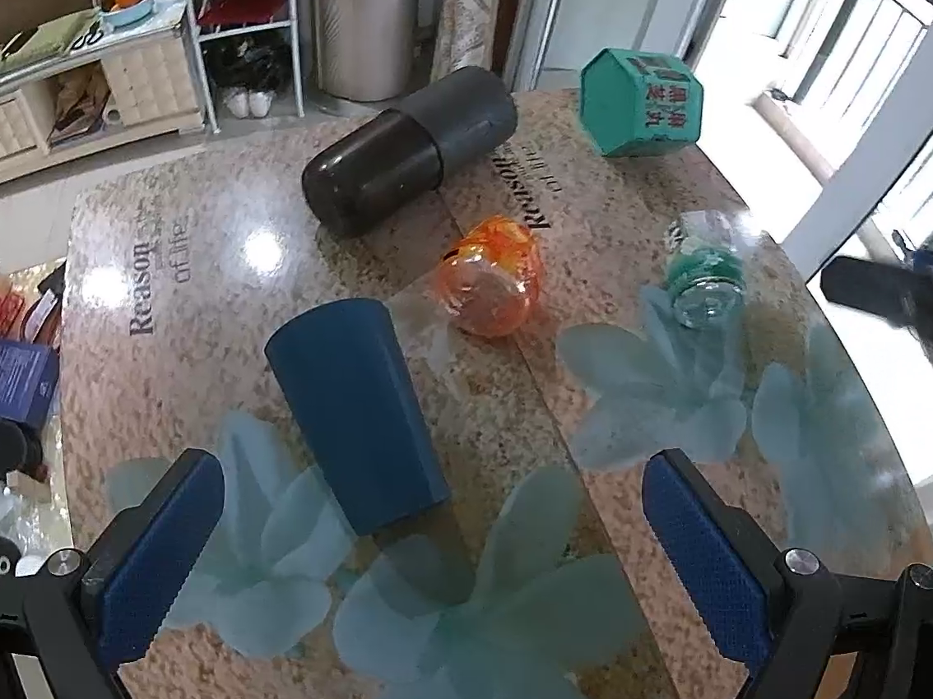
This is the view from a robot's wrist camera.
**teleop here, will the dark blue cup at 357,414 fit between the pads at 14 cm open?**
yes

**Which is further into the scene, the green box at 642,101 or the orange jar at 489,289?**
green box

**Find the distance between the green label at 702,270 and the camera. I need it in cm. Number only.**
34

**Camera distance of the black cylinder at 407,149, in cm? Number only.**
35

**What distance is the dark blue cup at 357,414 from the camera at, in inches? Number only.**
10

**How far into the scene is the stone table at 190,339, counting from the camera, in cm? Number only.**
32

